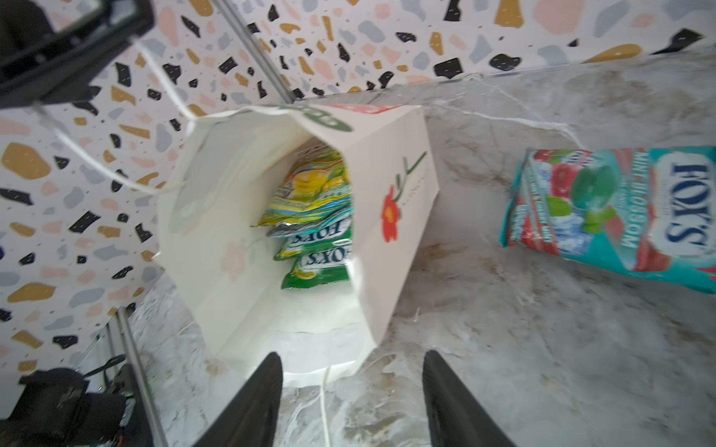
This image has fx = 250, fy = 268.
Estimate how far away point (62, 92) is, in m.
0.123
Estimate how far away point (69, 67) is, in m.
0.112
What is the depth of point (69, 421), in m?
0.338
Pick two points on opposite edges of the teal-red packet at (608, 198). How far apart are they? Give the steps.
Actual size ~ 11.4 cm
Edges: (608, 149), (608, 269)
Size in pixels = 269 - 149 = 120 px
